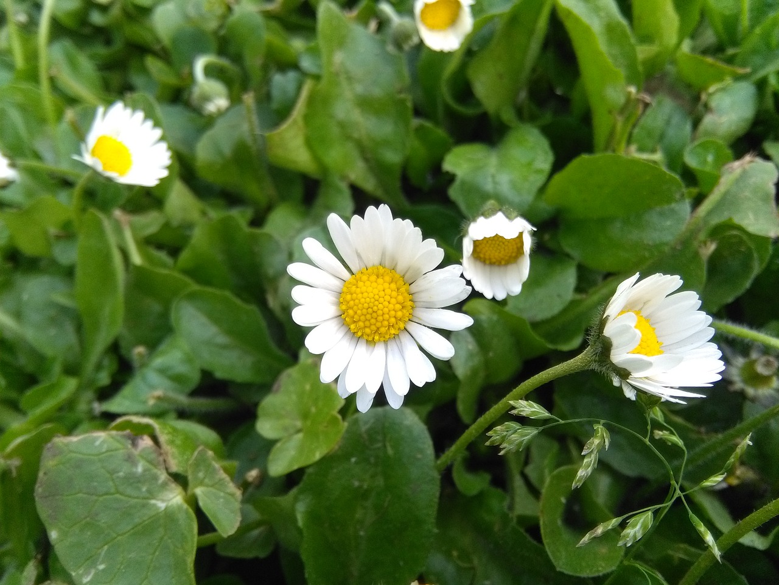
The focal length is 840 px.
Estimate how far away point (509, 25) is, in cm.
12.0
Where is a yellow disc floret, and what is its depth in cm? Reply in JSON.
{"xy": [376, 303], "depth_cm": 9.3}
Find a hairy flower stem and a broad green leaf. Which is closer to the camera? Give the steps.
Hairy flower stem: pixel (515, 395), depth ≈ 8.5 cm
Broad green leaf: pixel (98, 289), depth ≈ 12.2 cm
Depths: 8.5 < 12.2
Closer to the camera: hairy flower stem
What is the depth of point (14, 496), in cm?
10.7
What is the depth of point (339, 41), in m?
0.125
